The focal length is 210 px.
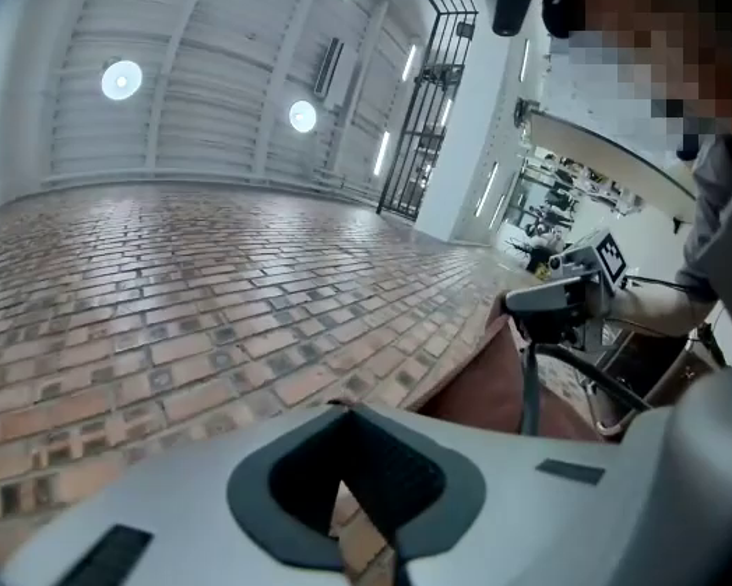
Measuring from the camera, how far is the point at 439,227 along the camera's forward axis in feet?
11.002

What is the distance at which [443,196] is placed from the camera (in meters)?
3.215

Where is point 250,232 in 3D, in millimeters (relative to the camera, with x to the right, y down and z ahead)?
(-588, -313, 971)

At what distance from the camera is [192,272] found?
52.1 cm

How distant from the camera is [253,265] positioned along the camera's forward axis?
26.68 inches

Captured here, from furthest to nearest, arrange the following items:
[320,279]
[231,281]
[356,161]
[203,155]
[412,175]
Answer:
1. [356,161]
2. [412,175]
3. [203,155]
4. [320,279]
5. [231,281]

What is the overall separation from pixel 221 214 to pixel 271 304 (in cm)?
103.8

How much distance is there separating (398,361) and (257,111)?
15.531 feet

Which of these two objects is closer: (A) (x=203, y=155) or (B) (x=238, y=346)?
(B) (x=238, y=346)

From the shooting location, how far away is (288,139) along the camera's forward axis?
141.57 inches

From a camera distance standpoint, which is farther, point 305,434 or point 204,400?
point 204,400

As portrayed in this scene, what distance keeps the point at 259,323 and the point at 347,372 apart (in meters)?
0.230

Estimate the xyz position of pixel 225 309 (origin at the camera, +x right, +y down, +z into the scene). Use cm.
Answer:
(-33.6, 4.0, 44.3)

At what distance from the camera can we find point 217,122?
97.90 inches

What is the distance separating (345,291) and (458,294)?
681 millimetres

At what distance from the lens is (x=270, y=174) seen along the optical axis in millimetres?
3697

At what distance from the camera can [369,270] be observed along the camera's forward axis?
3.195 feet

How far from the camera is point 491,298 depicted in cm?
125.0

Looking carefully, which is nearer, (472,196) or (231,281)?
(231,281)

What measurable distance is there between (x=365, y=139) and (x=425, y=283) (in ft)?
17.611

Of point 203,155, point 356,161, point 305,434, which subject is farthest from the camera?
point 356,161

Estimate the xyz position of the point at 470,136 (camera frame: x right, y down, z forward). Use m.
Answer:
(1.689, -2.484, 2.759)

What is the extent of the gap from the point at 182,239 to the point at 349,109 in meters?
5.187
